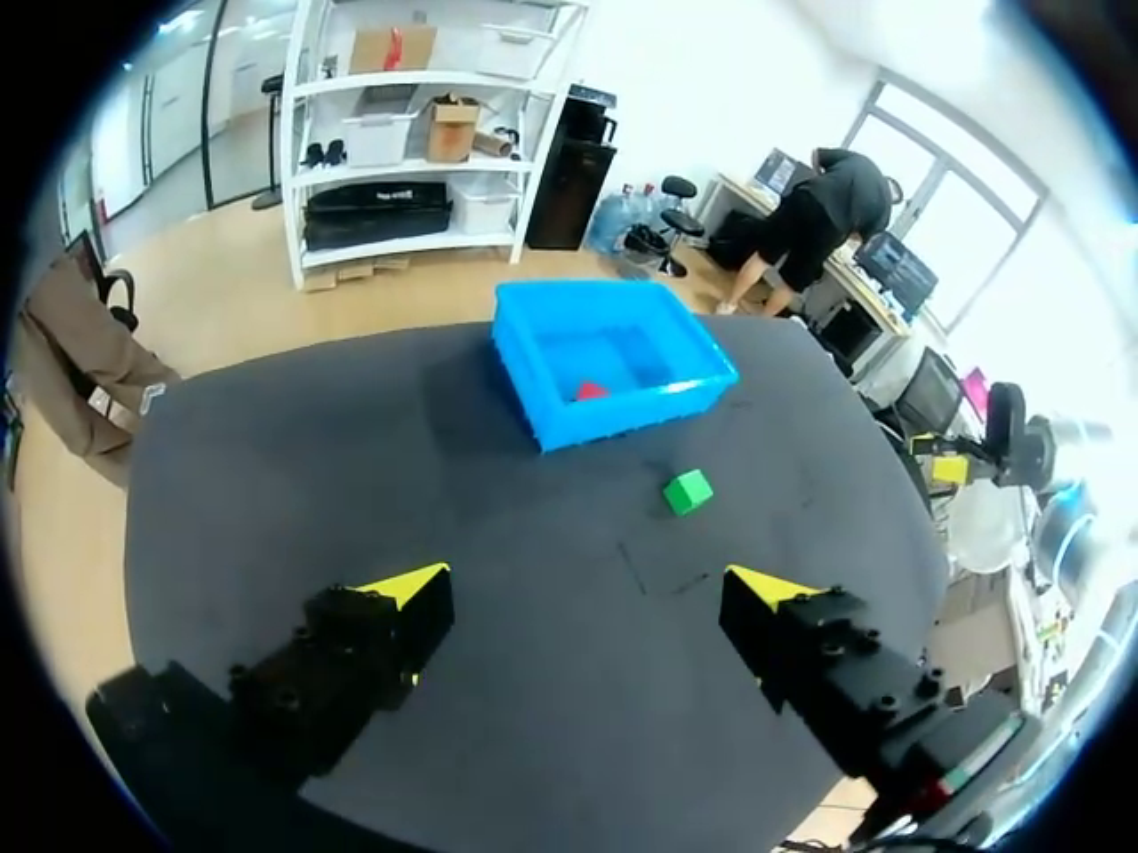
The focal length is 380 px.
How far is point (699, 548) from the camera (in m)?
0.328
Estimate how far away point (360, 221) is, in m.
1.206
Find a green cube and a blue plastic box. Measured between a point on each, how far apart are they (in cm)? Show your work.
Green cube: pixel (689, 489), depth ≈ 32.8 cm
Blue plastic box: pixel (617, 336), depth ≈ 46.2 cm
Offset in the image plane ≈ 18.2 cm
Depth offset = 46.2 - 32.8 = 13.4 cm
Total distance = √(offset in the image plane² + depth offset²) = √(18.2² + 13.4²) = 22.6 cm
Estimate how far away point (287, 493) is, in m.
0.234
